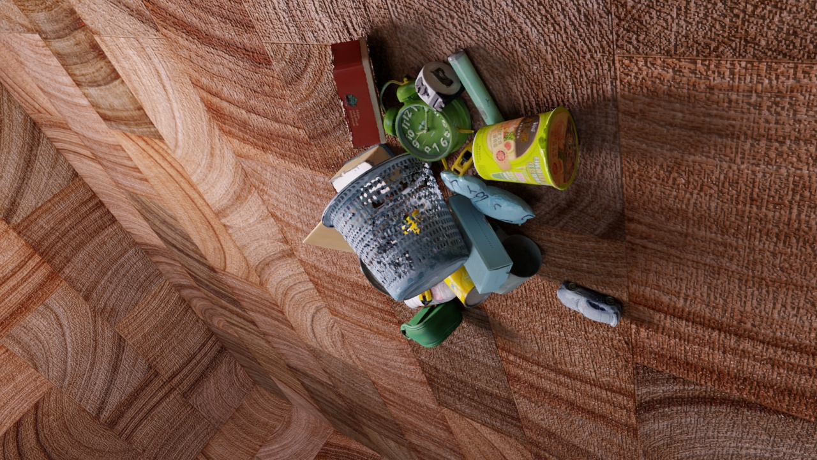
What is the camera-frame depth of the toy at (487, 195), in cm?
99.4
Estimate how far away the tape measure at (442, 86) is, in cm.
87.2
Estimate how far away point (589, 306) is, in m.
1.054
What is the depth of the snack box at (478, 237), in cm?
104.1
